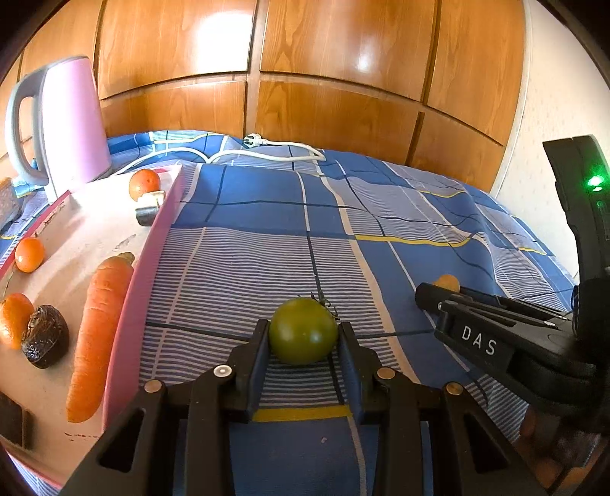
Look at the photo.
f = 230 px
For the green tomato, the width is 0.033 meters.
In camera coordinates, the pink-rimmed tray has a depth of 0.132 meters.
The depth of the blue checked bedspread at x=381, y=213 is 0.270 meters.
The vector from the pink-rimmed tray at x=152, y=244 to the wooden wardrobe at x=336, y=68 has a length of 0.474 meters.
